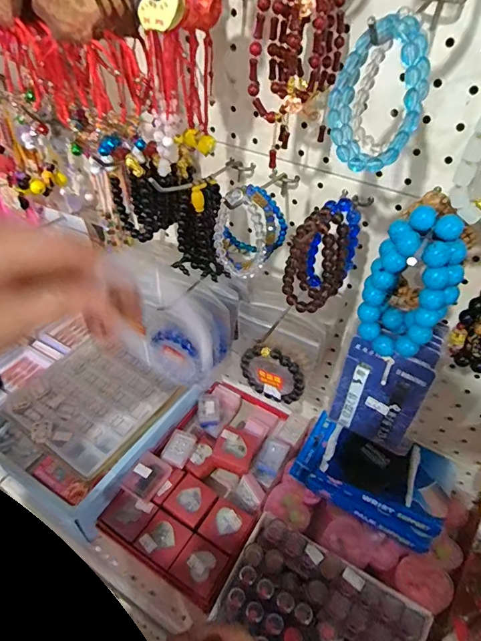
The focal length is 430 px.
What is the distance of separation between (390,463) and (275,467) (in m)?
0.160

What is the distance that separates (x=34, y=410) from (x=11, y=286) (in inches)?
17.19

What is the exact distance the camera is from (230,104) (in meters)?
0.402

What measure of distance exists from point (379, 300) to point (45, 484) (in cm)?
45.8

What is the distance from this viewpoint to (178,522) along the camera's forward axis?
0.528 m

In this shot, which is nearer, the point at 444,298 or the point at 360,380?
the point at 444,298

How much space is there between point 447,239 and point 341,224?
0.080 m

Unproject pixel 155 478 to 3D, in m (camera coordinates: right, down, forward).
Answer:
(-0.109, 0.202, 0.546)

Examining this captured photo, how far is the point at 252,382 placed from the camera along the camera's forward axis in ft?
1.548

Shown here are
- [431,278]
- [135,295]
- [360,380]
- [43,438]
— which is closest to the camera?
[135,295]

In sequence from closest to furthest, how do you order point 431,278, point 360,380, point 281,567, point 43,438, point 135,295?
point 135,295, point 431,278, point 360,380, point 281,567, point 43,438

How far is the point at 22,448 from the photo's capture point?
57.2 centimetres

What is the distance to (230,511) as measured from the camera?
1.753 ft

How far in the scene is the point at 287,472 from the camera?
0.553 metres

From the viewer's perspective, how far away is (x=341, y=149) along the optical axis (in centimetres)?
26.0

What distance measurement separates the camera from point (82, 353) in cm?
63.6

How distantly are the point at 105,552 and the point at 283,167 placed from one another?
49.6cm

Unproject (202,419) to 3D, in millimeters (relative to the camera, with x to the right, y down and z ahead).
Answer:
(-56, 144, 619)

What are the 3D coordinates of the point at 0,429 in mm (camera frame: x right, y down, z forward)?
(-330, 149, 587)

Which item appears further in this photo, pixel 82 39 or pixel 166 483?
pixel 166 483

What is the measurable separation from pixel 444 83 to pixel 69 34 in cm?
26.9

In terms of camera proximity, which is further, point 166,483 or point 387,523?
point 166,483

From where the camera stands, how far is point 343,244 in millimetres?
336
